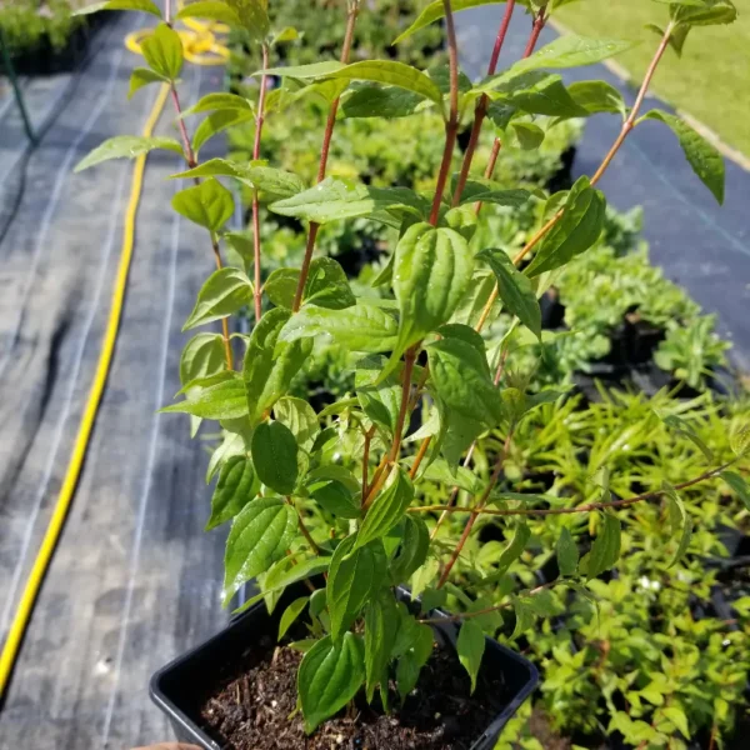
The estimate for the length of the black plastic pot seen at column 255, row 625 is 0.161 metres.
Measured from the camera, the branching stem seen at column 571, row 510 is 0.374 metres away.
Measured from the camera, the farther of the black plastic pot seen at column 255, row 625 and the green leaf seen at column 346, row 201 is the black plastic pot.
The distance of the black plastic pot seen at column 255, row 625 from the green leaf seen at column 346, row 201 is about 0.228 metres.
